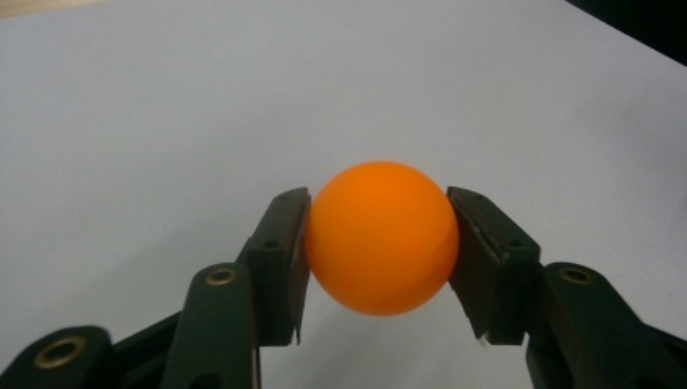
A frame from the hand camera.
[INFO] measured depth of the spot at pixel column 550, row 227 (metres): 0.21
[INFO] the spot at pixel column 23, row 239 depth (metres): 0.15
[INFO] camera range to the spot at pixel column 253, row 111 (metres): 0.22
[INFO] the spot at pixel column 516, row 303 or the spot at pixel column 496, row 127 in front: spot at pixel column 516, row 303
[INFO] the spot at pixel column 36, row 185 distance from lens (metres): 0.17
[INFO] sensor-to-spot at pixel column 428, row 109 distance (metres): 0.25
[INFO] d(the spot at pixel column 428, row 109, the spot at pixel column 550, row 227) (metres): 0.11
[INFO] true distance the spot at pixel column 496, row 127 to the spot at pixel column 516, row 303 (metres): 0.22
